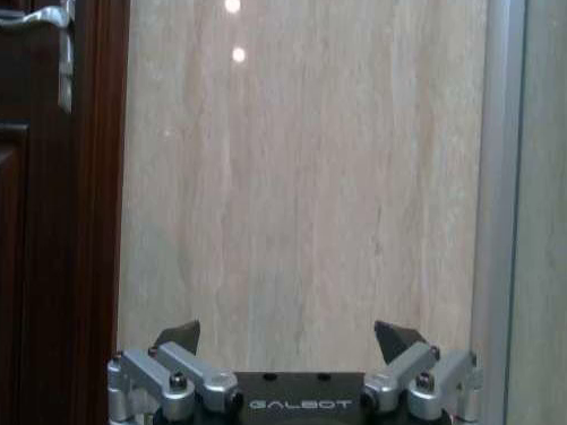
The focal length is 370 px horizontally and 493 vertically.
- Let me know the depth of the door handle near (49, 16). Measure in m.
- The depth is 0.526 meters.
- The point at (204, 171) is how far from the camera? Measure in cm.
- It's 49.5 centimeters away.
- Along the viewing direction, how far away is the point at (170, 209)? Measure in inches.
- 19.4 inches from the camera.
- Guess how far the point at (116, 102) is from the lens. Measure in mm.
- Roughly 464 millimeters.
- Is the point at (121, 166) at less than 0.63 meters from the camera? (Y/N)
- Y
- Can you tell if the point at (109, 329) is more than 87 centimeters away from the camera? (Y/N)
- N
